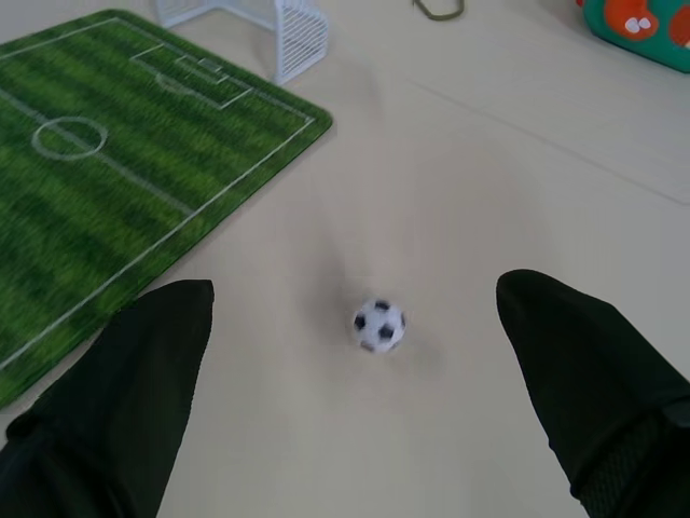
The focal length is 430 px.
Hey, how wide's the ball at (377, 323)? Tell me briefly.
Edge to edge, the ball at (377, 323) spans 2.2 centimeters.

Estimate depth: the ball at (377, 323). Tell me briefly.
The camera sees the ball at (377, 323) at a depth of 17.6 centimeters.

